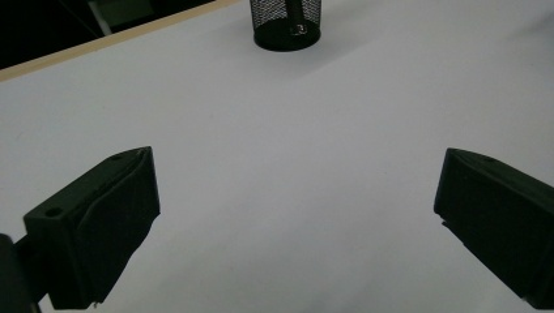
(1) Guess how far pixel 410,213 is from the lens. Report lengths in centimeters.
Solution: The camera is 17.5 centimeters from pixel 410,213.
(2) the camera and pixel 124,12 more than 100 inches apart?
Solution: no
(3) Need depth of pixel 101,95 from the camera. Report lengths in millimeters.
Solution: About 288 millimeters.
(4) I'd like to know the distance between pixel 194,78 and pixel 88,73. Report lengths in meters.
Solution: I'd say 0.132 meters.
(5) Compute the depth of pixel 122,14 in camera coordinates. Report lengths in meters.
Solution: It's roughly 1.431 meters from the lens.
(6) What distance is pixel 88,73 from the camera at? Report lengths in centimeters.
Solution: 32.3 centimeters, roughly.
